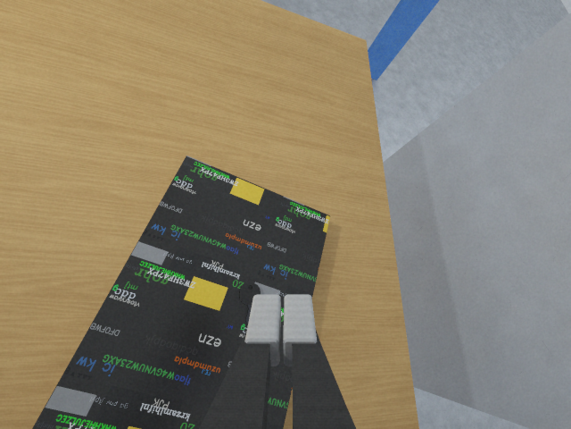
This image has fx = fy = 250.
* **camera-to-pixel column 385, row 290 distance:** 11.6 inches.
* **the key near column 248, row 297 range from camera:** 8.9 inches.
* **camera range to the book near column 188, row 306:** 8.3 inches.
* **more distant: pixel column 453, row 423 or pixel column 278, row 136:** Pixel column 453, row 423.
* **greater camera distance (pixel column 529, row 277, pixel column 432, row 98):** Pixel column 432, row 98.
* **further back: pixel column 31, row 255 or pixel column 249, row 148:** Pixel column 249, row 148.
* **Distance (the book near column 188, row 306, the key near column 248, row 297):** 2.0 inches.
